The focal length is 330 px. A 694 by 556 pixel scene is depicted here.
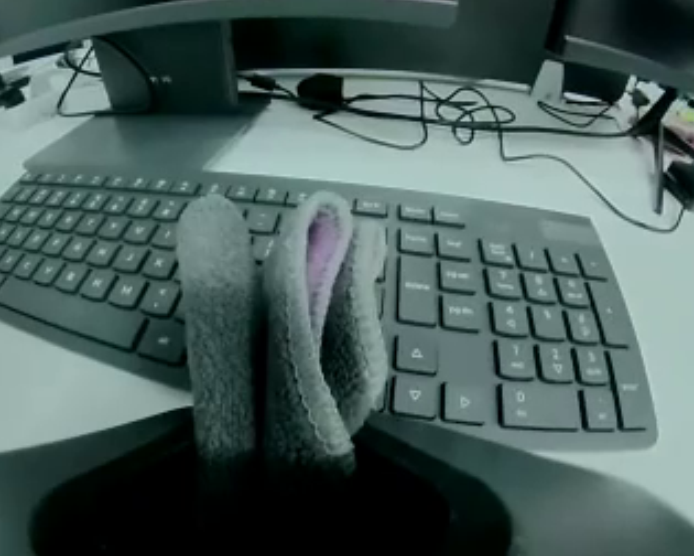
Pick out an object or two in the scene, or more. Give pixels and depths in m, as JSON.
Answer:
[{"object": "keyboard", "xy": [505, 298], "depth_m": 0.153}, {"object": "folded grey cloth", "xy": [274, 316], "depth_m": 0.083}]

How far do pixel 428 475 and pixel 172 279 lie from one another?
0.437 feet

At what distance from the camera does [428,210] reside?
0.182 metres

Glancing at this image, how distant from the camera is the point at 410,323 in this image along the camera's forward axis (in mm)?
142

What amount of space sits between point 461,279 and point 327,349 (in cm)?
9.2

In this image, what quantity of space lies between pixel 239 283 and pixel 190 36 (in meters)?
0.288

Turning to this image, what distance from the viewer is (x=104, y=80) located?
27.0cm

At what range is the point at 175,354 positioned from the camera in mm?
122

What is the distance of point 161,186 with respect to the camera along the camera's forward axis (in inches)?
7.12

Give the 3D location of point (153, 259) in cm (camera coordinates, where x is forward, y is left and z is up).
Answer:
(14.7, 9.6, 0.8)

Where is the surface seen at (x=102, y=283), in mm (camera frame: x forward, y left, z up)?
(136, 118, -5)

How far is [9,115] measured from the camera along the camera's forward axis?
0.286 m

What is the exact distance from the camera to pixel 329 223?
10.5 centimetres

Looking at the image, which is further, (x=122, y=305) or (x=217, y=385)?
(x=122, y=305)

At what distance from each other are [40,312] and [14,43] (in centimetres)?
32.0

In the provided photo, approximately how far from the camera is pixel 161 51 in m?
0.248

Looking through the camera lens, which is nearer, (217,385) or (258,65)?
(217,385)
